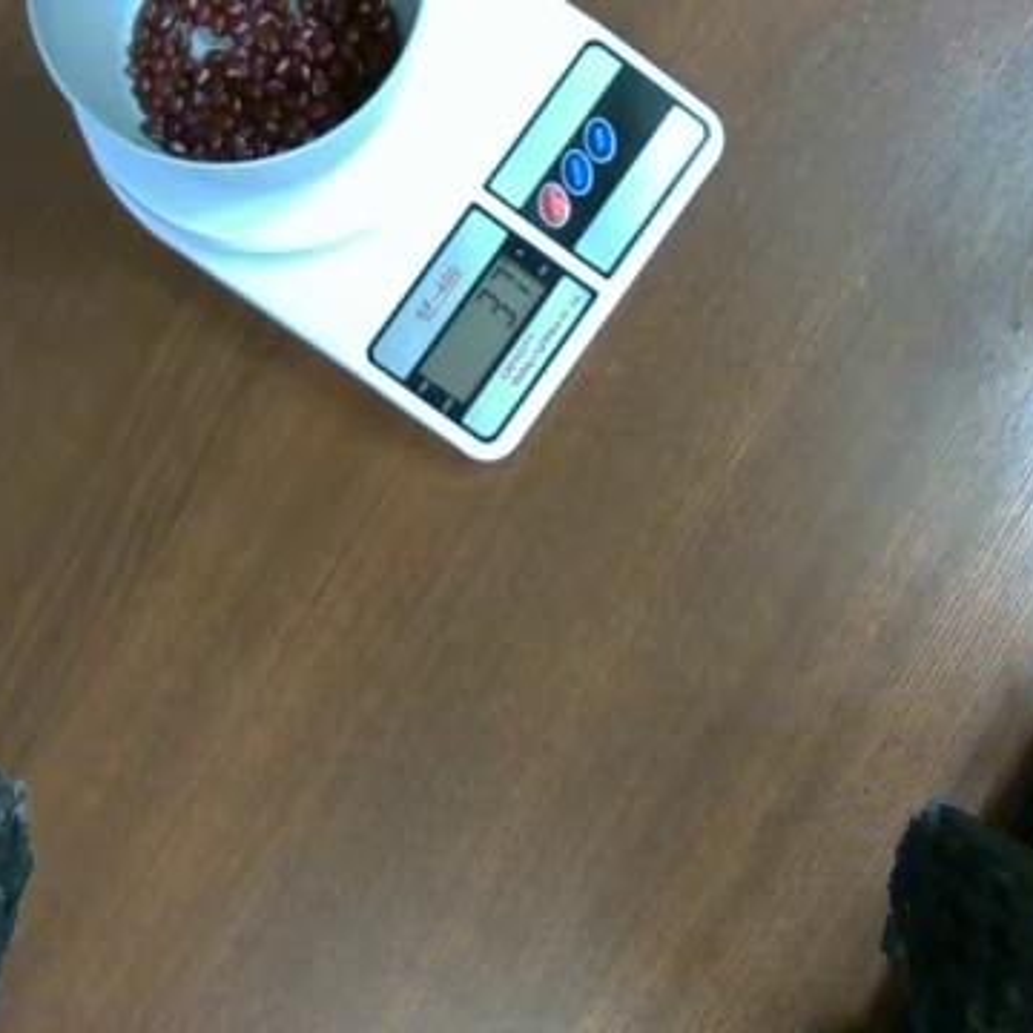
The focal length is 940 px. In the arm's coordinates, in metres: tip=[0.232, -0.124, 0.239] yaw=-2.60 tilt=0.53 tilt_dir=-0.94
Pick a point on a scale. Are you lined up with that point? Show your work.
Scale: pixel (446, 253)
Going straight down, the gripper lands at: (509, 655)
Gap right in the image ≈ -0.022 m
Gap up in the image ≈ 0.143 m
Image right, in the arm's axes = (cos(yaw), sin(yaw)) = (cos(-2.60), sin(-2.60)) = (-0.857, -0.516)
Image up, in the arm's axes = (-sin(yaw), cos(yaw)) = (0.516, -0.857)
Move = gap right × image right + gap up × image up = -0.022 × (-0.857, -0.516) + 0.143 × (0.516, -0.857) = (0.093, -0.111) m
New position = tip + move = (0.232, -0.124) + (0.093, -0.111) = (0.325, -0.235) m
Distance to move = √(0.093² + (-0.111)²) = 0.145 m
Lined up (within 0.02 m)? 0.145 ≥ 0.02, so no
